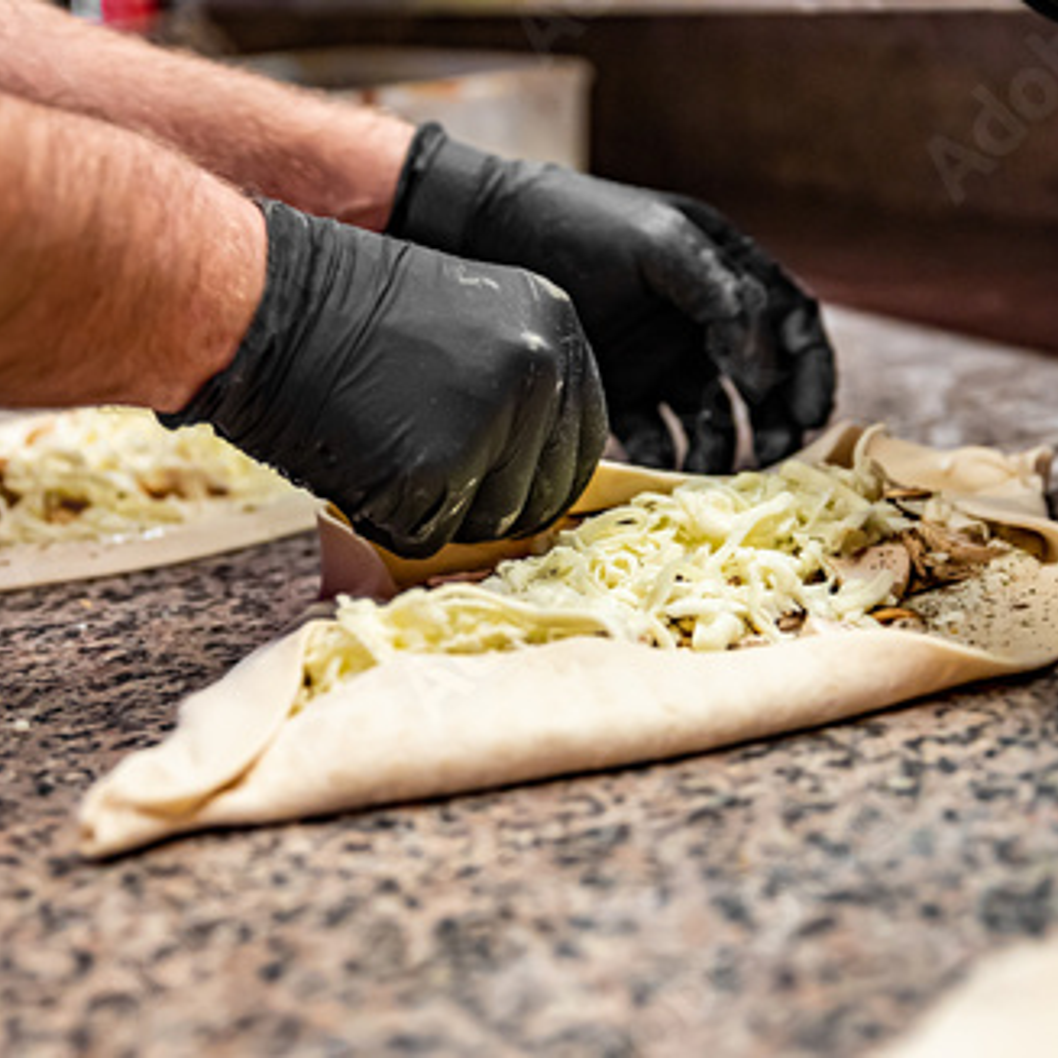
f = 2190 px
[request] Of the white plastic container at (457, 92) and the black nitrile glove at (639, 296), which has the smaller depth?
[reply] black nitrile glove
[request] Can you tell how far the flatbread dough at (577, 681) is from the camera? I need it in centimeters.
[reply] 56.3
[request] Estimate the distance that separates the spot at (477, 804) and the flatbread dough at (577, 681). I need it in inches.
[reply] 1.6
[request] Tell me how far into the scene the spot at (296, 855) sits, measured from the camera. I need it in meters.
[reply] 0.534
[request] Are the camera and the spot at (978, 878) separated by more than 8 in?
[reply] Yes
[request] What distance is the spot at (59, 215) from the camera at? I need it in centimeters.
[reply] 53.9
